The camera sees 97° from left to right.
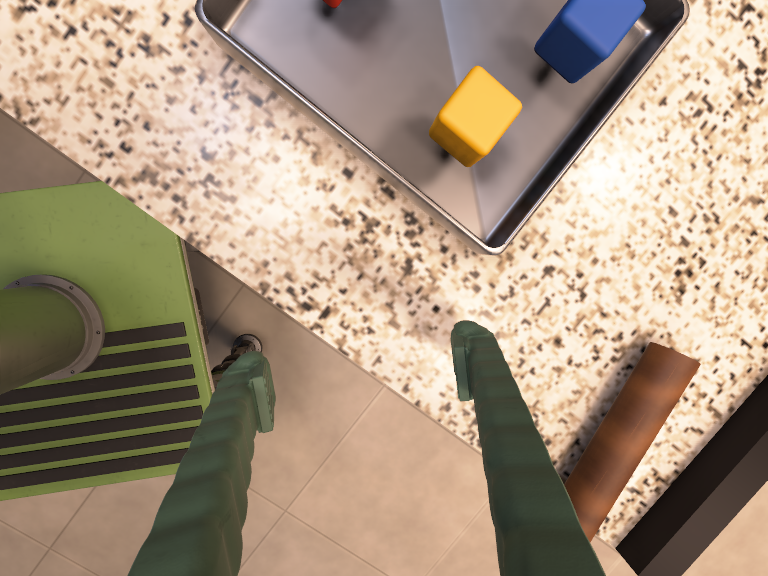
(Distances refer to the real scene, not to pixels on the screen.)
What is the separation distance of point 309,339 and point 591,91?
1.081 m

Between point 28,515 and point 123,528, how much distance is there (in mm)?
325

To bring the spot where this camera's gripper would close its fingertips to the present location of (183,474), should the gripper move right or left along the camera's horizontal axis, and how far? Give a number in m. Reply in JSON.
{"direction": "left", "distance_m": 0.051}

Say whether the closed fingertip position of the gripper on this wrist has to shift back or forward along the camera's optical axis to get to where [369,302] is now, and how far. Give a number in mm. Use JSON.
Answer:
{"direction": "forward", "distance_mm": 29}

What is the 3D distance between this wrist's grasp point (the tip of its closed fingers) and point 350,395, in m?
1.057

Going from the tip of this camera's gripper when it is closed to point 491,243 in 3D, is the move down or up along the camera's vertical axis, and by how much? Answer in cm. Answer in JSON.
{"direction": "up", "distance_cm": 8.3}

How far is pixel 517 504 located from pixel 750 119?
1.137 feet

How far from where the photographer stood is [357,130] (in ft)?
0.776

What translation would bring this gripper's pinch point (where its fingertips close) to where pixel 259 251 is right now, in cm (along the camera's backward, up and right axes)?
(-2.0, 7.8, -7.6)

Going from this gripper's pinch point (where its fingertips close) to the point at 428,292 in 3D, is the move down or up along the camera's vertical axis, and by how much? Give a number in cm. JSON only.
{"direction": "up", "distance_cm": 4.8}

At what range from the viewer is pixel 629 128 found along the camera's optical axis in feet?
0.825

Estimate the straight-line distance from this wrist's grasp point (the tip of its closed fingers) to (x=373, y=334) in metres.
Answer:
0.037

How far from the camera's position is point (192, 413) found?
0.670 meters

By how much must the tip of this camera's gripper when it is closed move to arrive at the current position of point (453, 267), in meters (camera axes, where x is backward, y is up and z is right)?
(-0.029, 0.067, 0.066)

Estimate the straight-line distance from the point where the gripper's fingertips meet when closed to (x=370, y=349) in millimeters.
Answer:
34

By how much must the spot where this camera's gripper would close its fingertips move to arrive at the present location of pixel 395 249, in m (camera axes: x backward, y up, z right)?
(-0.025, 0.080, 0.022)

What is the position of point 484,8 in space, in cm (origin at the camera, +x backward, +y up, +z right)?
(-23.1, 18.9, 6.8)

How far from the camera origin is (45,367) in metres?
0.558

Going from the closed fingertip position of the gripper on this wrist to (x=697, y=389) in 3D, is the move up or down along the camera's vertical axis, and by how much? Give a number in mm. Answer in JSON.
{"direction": "down", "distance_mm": 31}

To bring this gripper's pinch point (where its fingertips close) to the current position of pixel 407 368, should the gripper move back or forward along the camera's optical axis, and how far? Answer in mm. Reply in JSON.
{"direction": "forward", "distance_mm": 37}
